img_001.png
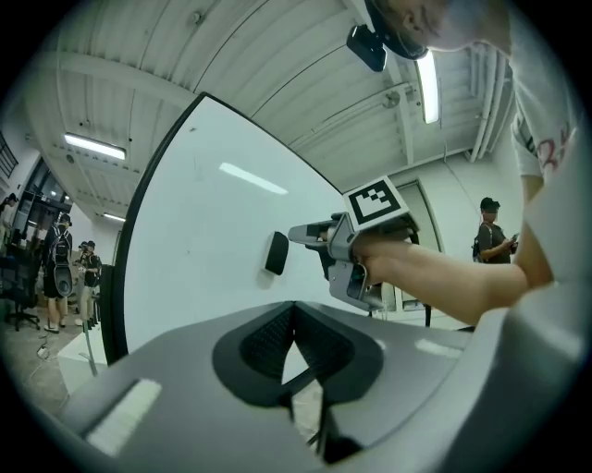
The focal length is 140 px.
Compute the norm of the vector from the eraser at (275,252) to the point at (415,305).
237 cm
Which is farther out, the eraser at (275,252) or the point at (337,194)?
the point at (337,194)
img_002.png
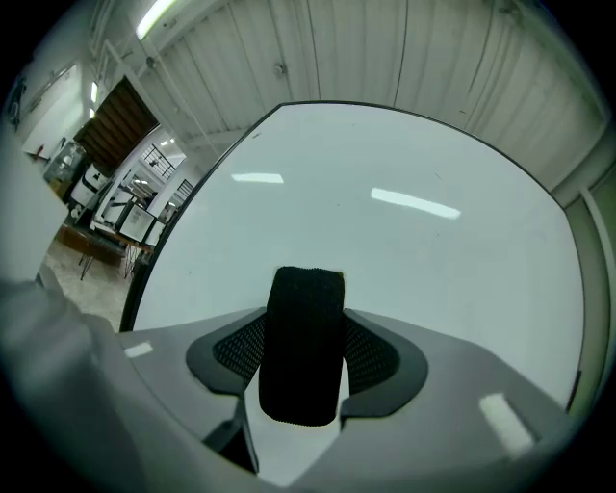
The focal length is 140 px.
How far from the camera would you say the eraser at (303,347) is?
8 cm
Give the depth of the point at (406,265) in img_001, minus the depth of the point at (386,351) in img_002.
9 cm
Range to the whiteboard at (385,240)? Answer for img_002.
13 cm
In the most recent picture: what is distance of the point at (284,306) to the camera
9 cm
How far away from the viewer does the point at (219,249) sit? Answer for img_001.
26 cm
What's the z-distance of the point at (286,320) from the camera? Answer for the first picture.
9 cm
